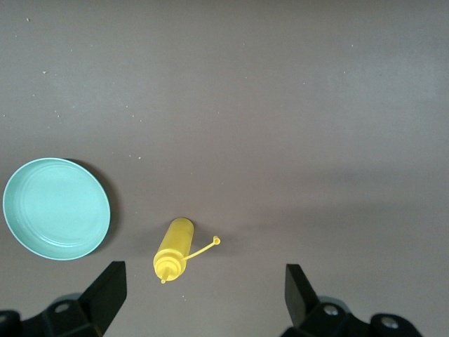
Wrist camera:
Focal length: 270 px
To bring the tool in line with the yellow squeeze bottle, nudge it left.
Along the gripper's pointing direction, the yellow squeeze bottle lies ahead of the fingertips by 20.9 cm.
